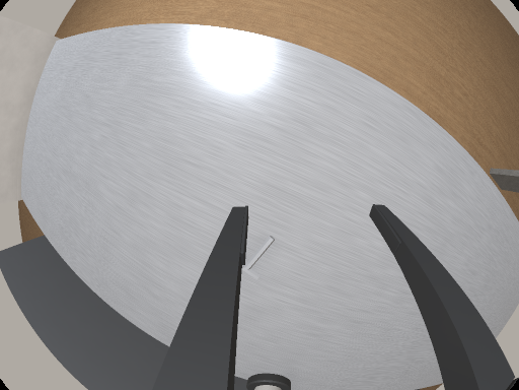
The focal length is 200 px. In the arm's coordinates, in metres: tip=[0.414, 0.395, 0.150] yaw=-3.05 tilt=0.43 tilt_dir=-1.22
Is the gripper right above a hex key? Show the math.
Hex key: pixel (257, 257)
Going straight down, the gripper lands at: (299, 189)
Offset right in the image ~ -0.046 m
Offset up in the image ~ -0.082 m
Image right, in the arm's axes = (cos(yaw), sin(yaw)) = (cos(-3.05), sin(-3.05)) = (-0.996, -0.091)
Image up, in the arm's axes = (-sin(yaw), cos(yaw)) = (0.091, -0.996)
Move = offset right * image right + offset up * image up = -0.046 * (-0.996, -0.091) + (-0.082) * (0.091, -0.996) = (0.038, 0.086) m
Target = tip + move = (0.414, 0.395) + (0.038, 0.086) = (0.452, 0.481) m
Distance to move = sqrt(0.038**2 + 0.086**2) = 0.094 m
Lined up (within 0.02 m)? 0.094 >= 0.02, so no
